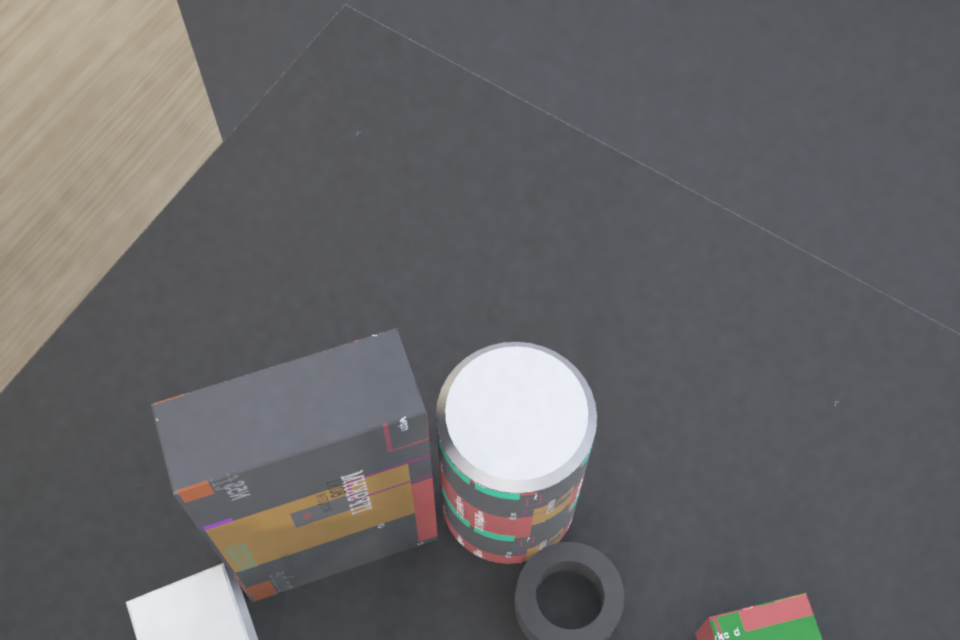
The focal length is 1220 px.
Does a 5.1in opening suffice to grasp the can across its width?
Yes
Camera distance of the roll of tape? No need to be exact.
23in
